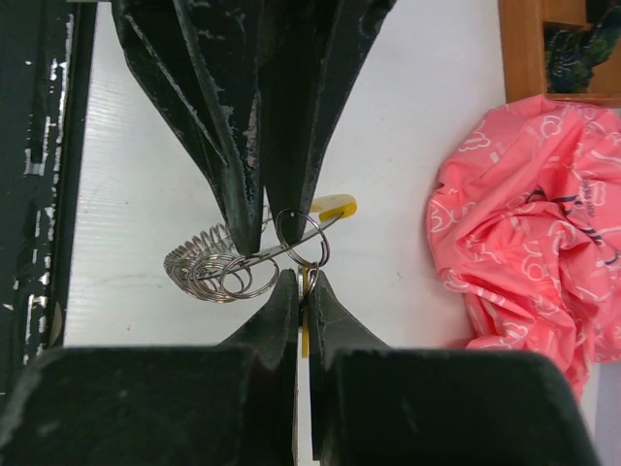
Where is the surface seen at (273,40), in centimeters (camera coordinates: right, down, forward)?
(-1.1, -5.5, 10.7)

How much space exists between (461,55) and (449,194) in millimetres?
170

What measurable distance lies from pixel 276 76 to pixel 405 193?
1.039ft

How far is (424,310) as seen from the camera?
424 millimetres

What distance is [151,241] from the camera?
30.7 centimetres

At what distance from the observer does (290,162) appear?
11.9 cm

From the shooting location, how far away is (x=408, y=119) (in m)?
0.41

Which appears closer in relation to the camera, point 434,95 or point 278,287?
point 278,287

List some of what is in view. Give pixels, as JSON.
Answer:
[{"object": "keyring", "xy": [209, 264]}]

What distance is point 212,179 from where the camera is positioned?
0.13m

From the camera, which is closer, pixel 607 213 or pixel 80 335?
pixel 80 335

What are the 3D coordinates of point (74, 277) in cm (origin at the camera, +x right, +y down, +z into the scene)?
(-17.9, 3.3, 28.5)

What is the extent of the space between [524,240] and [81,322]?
42.0 centimetres

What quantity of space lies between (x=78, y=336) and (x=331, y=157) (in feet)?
0.87

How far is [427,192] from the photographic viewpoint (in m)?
0.42

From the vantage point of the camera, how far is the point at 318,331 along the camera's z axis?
0.09 meters

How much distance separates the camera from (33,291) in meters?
0.27

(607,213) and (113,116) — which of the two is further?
(607,213)
